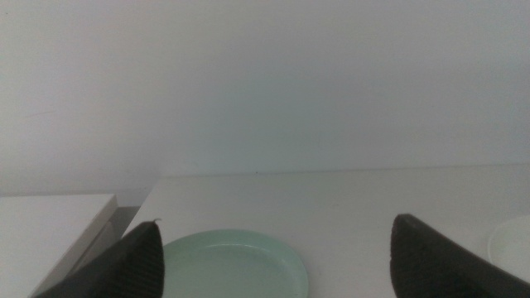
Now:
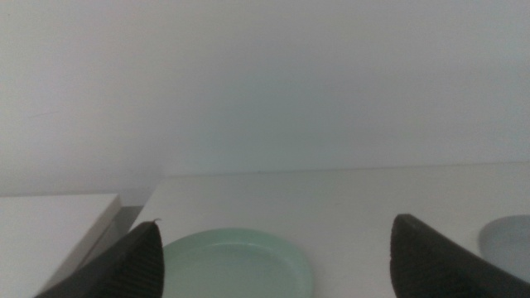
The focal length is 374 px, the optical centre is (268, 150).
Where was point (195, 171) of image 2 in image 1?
[192, 172]
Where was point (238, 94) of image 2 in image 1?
[236, 95]
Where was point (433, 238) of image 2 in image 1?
on the gripper
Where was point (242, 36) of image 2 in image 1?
[240, 36]
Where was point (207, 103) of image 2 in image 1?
[204, 104]
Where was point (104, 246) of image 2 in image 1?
[101, 246]
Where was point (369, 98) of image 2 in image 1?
[367, 100]
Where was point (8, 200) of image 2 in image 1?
[4, 200]
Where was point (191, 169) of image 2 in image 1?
[188, 169]
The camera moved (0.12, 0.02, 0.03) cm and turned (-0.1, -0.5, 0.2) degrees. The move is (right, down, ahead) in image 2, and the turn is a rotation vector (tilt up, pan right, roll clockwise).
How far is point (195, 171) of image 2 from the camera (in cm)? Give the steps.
Match in image 1: (192, 172)
Lens distortion: small
With the camera's turn undone = (192, 172) rotated by (0.1, 0.5, -0.2) degrees = (195, 172)
Disparity in y = 172 - 171 = 1 px, too small to triangulate
Depth by eye: about 66.3 cm
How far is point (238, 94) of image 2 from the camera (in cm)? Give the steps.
Match in image 1: (236, 95)
Lens distortion: small
With the camera's turn undone = (236, 95) rotated by (0.1, 0.5, -0.2) degrees = (239, 94)
Disparity in x = 239 - 238 = 1 px, too small to triangulate
Depth by eye: about 60.7 cm
